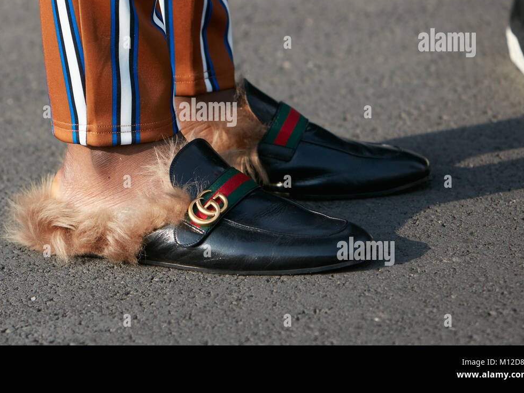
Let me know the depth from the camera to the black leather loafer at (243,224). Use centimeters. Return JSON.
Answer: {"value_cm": 91}
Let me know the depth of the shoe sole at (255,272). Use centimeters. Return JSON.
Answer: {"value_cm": 92}
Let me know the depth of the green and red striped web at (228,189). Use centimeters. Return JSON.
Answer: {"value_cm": 92}
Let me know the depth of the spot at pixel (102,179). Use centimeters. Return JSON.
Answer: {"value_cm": 93}
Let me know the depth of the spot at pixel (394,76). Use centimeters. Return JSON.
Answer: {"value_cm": 138}
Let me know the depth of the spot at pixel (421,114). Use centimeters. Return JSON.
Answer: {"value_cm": 126}
